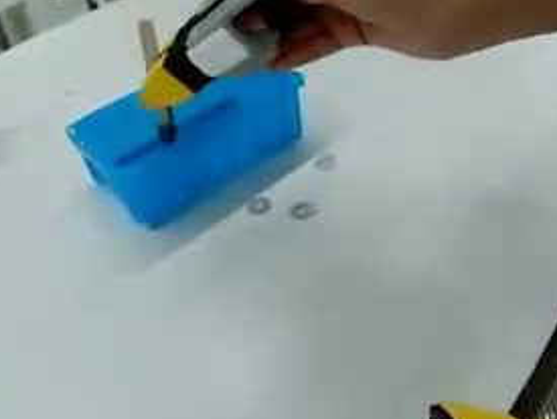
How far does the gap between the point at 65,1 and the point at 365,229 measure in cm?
267.8

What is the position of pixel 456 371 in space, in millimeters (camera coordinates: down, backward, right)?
(79, -189, 91)

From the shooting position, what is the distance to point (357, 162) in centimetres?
32.2

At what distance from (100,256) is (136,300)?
0.178 feet

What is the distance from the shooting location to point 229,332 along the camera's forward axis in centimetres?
22.2

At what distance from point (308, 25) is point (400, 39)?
0.058 m

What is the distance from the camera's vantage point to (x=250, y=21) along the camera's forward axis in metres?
0.192

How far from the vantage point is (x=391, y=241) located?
0.849 ft

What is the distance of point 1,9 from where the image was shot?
2.040m

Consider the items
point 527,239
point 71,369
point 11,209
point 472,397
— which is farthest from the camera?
point 11,209

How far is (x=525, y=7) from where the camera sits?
15.8 cm

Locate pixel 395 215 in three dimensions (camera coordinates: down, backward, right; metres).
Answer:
(0.004, -0.274, 0.078)

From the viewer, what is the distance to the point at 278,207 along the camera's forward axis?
0.295 meters

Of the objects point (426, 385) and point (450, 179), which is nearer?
point (426, 385)

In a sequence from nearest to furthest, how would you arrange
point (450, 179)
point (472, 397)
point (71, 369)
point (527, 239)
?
point (472, 397)
point (71, 369)
point (527, 239)
point (450, 179)

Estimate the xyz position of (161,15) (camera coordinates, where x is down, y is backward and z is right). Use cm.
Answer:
(-38.8, -76.2, -22.2)

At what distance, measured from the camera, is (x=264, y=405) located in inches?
7.42

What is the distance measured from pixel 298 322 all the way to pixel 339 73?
308 mm

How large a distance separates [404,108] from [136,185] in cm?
24.8

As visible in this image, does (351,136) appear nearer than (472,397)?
No

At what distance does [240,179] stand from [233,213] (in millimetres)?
38

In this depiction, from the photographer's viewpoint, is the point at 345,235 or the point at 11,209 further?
the point at 11,209

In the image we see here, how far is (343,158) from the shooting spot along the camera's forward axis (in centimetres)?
32.7
